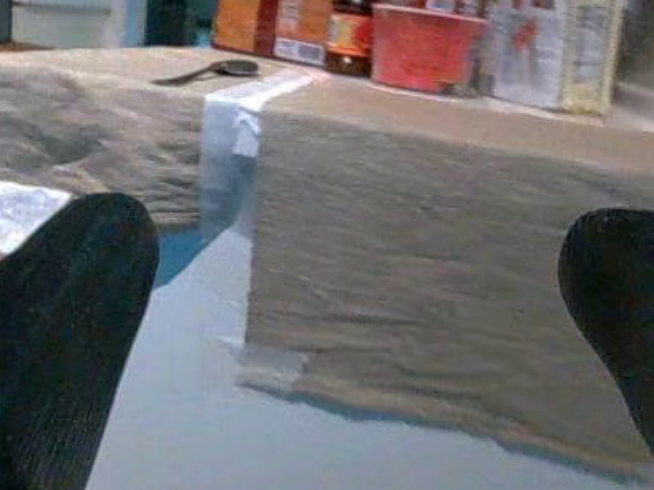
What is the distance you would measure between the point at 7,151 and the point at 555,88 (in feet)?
1.77

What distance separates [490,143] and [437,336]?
136 millimetres

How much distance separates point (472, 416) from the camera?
485mm

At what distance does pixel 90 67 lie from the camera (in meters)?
0.48

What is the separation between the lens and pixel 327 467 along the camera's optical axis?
1.738 feet

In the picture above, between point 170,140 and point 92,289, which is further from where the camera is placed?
point 170,140

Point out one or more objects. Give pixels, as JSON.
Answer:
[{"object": "spoon", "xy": [195, 75]}]

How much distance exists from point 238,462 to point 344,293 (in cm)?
17.9

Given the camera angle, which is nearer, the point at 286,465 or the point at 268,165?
the point at 268,165

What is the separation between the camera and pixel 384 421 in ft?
1.66

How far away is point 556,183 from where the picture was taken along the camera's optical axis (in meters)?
0.41

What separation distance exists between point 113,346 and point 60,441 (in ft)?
0.06

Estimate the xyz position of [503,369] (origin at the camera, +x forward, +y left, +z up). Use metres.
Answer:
(0.465, -0.119, -0.083)

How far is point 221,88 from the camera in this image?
0.48m

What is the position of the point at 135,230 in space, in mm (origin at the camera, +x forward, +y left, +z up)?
(94, 27, 2)

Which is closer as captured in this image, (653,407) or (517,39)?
(653,407)

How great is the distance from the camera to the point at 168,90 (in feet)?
1.45

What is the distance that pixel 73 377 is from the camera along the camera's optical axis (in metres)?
0.07
